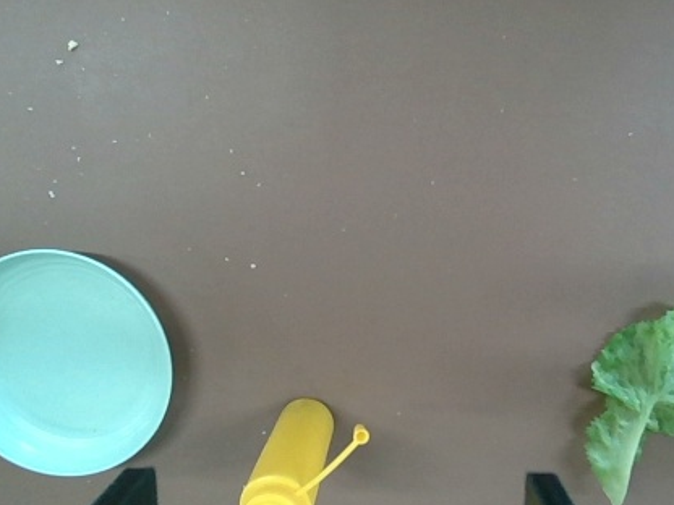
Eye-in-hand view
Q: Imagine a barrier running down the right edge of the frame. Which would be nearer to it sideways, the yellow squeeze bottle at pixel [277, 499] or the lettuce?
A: the lettuce
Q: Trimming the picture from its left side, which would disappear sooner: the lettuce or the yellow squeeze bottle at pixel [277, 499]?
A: the yellow squeeze bottle
